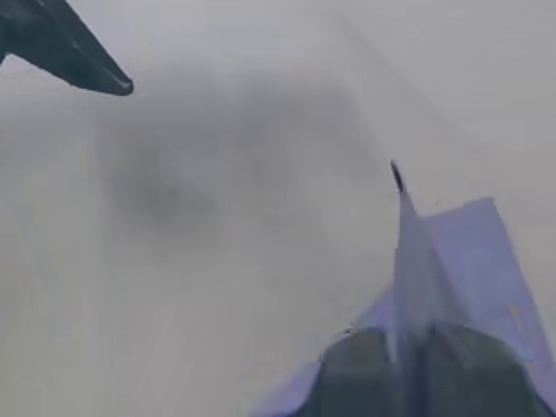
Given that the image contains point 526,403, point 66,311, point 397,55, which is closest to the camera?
point 526,403

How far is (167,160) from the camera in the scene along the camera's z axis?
0.281m

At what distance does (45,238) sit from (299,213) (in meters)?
0.093

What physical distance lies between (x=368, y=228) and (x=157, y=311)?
67 millimetres

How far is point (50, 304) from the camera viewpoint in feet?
0.719

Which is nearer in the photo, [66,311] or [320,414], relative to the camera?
[320,414]

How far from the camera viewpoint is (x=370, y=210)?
0.216m

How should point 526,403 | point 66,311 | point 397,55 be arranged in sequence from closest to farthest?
1. point 526,403
2. point 66,311
3. point 397,55

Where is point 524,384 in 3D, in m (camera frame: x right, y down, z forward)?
(0.027, 0.019, 0.071)

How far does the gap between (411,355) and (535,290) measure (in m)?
0.101

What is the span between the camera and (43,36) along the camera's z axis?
220 millimetres

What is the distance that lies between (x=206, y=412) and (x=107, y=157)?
0.507 ft

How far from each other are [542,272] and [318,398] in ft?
0.376

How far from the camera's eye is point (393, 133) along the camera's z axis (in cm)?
25.3

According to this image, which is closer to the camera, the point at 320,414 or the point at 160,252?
the point at 320,414

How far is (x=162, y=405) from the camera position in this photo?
0.566ft

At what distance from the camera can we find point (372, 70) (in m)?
0.304

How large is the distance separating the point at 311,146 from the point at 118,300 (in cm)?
9.3

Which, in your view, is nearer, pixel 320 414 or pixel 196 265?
pixel 320 414

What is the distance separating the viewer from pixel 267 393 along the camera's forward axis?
16.6 cm

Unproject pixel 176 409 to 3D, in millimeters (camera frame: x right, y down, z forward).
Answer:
(-25, 49, 171)

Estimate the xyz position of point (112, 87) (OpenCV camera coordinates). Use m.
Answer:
(-0.050, -0.036, 0.221)

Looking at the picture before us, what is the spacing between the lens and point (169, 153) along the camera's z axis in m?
0.285
